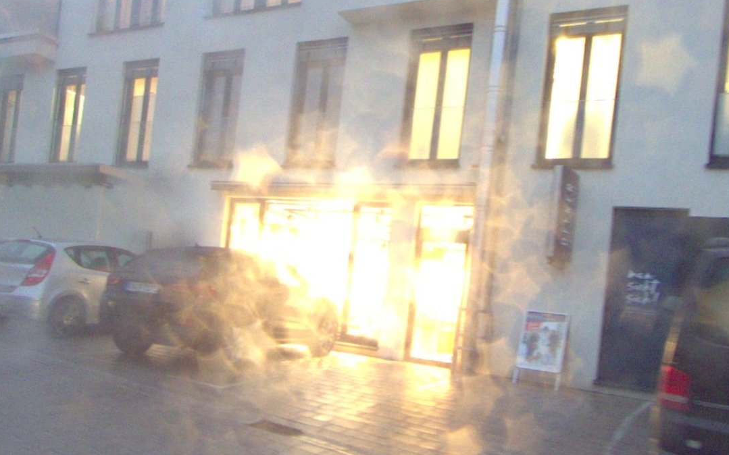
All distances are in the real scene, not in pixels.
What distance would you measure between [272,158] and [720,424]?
10556 mm

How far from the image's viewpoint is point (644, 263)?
10315mm

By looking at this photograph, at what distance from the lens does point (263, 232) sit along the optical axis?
13.7 m

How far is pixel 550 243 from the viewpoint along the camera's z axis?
10.6m

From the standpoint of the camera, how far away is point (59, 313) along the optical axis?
953cm

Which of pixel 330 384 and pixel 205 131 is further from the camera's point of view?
pixel 205 131

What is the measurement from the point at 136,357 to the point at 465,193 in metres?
5.97

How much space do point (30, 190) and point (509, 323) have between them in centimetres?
1298

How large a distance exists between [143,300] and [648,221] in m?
7.45

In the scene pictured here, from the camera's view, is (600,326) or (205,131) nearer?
(600,326)

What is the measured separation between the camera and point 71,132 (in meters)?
17.2

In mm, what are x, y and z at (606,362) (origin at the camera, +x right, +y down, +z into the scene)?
(3717, 2002, 10279)

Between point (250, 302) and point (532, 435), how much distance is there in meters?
3.88

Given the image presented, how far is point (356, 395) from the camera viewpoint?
25.1ft

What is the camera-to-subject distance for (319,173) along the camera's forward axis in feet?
42.9

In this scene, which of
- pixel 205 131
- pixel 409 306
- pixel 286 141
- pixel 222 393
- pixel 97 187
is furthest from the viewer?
pixel 97 187

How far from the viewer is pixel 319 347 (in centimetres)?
1056

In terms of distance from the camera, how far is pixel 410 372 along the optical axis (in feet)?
32.4

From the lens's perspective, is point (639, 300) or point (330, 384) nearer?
point (330, 384)

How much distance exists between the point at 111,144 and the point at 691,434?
14.6 m

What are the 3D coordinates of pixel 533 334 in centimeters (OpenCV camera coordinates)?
(257, 158, 1020)

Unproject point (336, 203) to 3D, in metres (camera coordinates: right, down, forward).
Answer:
(-0.54, -0.43, 12.80)

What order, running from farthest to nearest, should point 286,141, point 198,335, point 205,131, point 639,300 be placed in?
point 205,131
point 286,141
point 639,300
point 198,335
